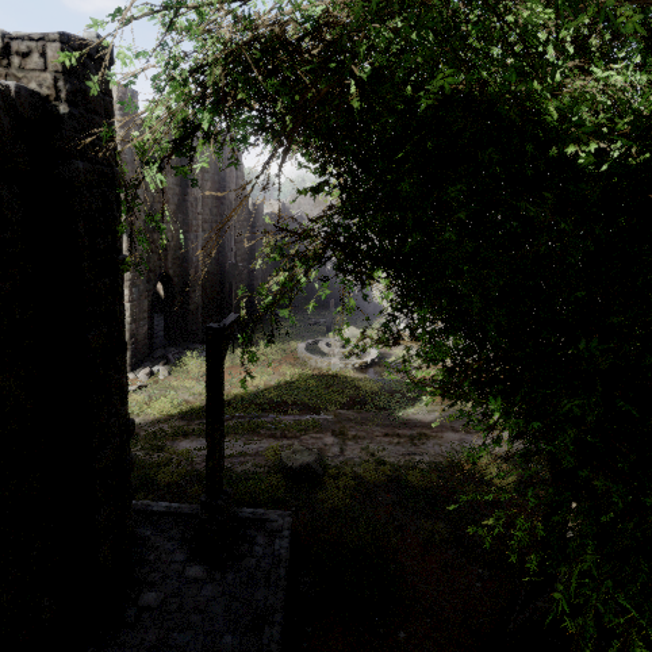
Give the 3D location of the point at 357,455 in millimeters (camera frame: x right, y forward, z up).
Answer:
(1007, 14006, -4132)

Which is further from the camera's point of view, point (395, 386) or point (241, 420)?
point (395, 386)

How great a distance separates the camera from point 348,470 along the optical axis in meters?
13.0

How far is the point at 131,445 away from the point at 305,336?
15256mm

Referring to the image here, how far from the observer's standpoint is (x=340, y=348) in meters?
22.6

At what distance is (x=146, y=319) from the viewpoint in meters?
20.3

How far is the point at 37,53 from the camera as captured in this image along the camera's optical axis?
4.99 metres

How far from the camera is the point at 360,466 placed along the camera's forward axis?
13.5m

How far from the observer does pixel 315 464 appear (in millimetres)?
13083

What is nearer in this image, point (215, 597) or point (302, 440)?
point (215, 597)

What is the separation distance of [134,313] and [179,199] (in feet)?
22.3

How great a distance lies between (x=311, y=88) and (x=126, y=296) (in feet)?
62.3

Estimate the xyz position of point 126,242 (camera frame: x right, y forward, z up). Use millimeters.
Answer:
(-8662, 18256, 3591)

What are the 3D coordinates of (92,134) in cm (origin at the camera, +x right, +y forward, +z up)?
(-324, 577, 265)

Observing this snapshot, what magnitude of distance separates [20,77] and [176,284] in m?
18.5

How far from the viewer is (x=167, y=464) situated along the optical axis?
1280 centimetres

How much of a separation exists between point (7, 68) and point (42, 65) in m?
0.45

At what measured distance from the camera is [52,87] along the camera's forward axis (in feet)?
16.7

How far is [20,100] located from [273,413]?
13243 mm

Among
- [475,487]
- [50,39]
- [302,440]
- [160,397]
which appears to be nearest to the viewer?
[50,39]

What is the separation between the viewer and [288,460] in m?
13.3

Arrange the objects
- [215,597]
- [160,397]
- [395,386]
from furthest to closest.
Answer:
[395,386] → [160,397] → [215,597]

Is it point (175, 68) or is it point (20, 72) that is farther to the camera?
point (20, 72)
